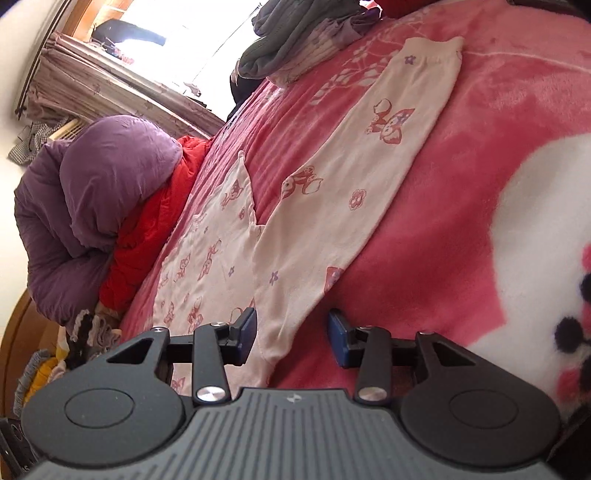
Is pixel <78, 153> nearer the camera than pixel <241, 291>, or is it the reverse? pixel <241, 291>
For this image, determine the depth of pixel <355, 253>. Report lengths in inches. No need to be exact. 6
distance camera pixel <316, 353>
Report lengths in inches. No need to be exact. 6
Check: pixel <204, 281> nearer than 5 inches to camera? Yes or no? No
I want to know how far pixel <256, 191> is from the camera. Report lengths in inches. No need to be exact. 12
How far is pixel <277, 223> from where the picture was taken in inches? No need to be exact. 9
Pixel <204, 281> is how far from pixel <78, 153> in inches? No need to be exact. 27
